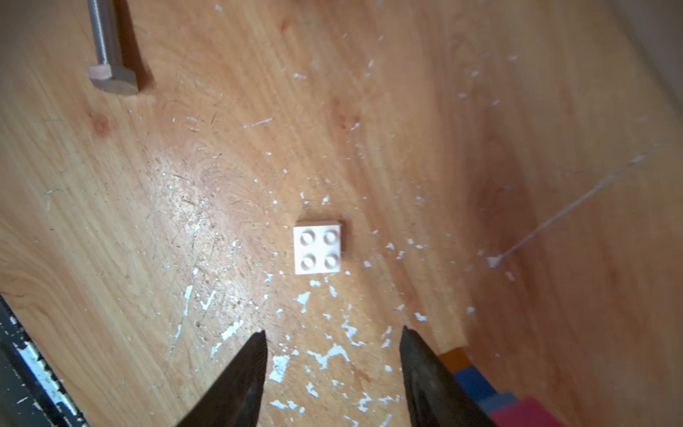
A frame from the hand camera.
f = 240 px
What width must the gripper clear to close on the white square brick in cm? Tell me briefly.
Best guess: 3.2cm.
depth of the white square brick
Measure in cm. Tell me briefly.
The depth is 16.4cm.
